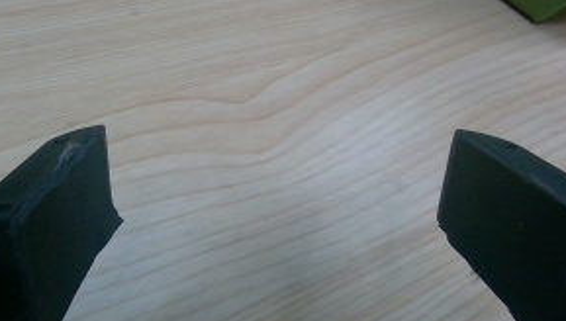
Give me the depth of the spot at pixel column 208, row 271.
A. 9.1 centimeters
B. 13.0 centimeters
B
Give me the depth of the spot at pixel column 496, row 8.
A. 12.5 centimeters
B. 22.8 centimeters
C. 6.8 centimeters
B
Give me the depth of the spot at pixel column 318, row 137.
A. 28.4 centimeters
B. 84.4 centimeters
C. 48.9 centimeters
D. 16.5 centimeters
D
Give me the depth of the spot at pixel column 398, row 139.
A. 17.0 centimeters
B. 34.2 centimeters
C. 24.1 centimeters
A
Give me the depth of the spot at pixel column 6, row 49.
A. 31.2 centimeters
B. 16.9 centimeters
B
